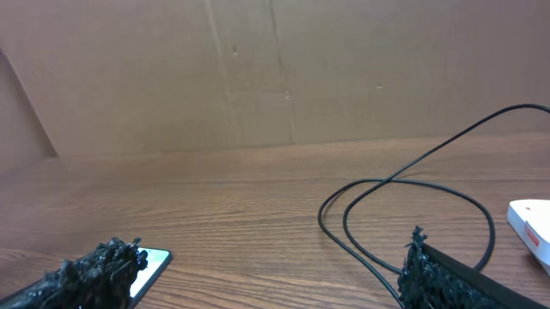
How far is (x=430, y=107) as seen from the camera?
1.784 ft

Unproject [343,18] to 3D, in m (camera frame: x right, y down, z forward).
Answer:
(0.133, -0.254, 0.523)

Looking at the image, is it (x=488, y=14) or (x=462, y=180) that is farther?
(x=488, y=14)

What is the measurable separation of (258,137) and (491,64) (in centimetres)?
47.9

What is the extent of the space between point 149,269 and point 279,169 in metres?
0.291

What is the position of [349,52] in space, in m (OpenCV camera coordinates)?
(0.150, -0.197, 0.544)

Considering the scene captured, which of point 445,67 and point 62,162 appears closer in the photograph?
point 445,67

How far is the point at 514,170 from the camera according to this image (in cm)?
41.7

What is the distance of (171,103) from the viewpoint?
2.328 feet

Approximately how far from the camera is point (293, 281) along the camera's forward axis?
1.018ft

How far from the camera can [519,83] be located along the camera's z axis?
1.595 feet

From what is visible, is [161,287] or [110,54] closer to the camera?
[161,287]

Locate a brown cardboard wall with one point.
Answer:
(259, 69)

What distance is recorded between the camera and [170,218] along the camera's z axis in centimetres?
47.2

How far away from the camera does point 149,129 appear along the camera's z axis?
764mm

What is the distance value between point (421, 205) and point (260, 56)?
42.1cm

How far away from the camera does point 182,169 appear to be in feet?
2.124

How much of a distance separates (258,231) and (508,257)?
0.289m
